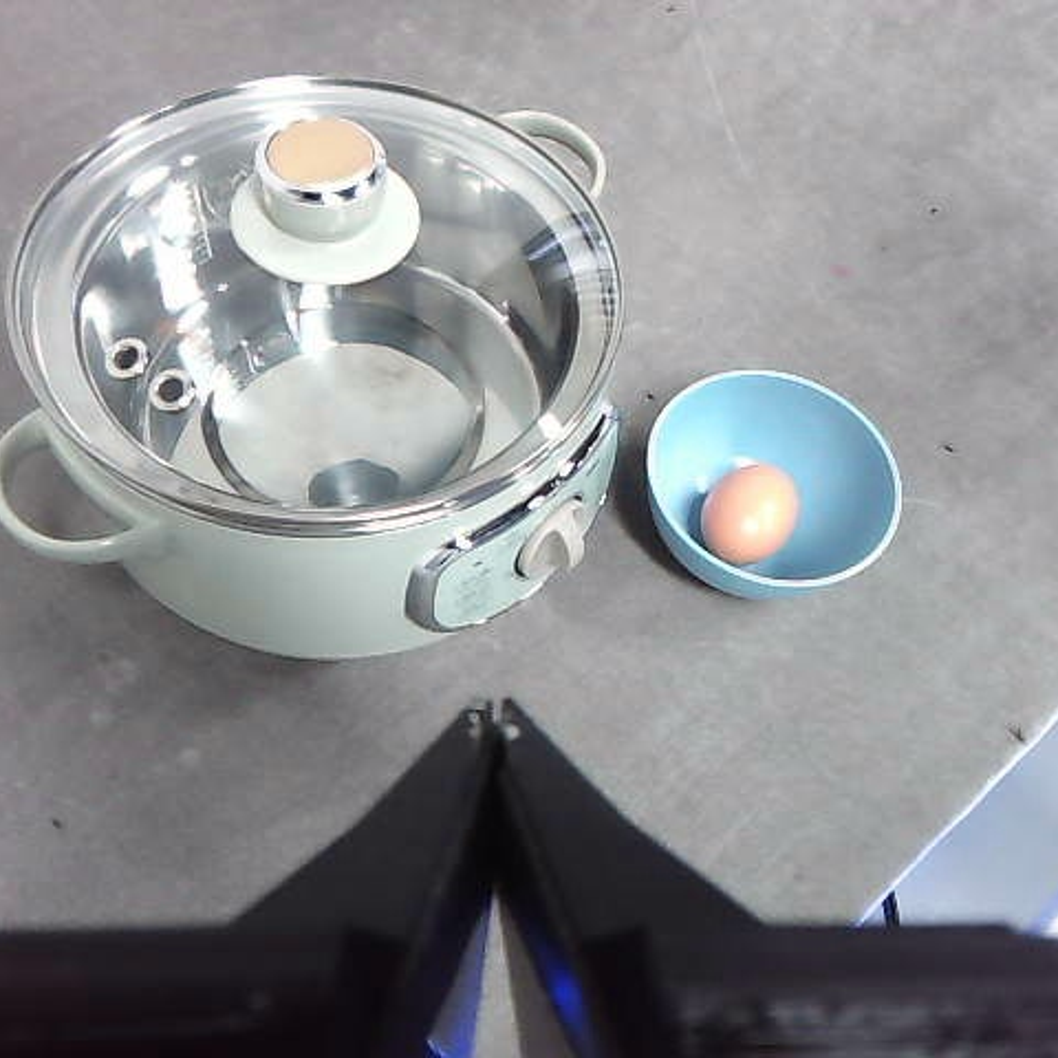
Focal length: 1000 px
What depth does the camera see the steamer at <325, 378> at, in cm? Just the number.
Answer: 50.9
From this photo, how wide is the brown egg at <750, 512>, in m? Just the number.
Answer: 0.044
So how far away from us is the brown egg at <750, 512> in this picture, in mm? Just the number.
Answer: 473
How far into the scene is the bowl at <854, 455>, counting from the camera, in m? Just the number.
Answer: 0.486
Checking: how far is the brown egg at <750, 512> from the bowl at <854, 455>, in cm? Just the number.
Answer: 6.2
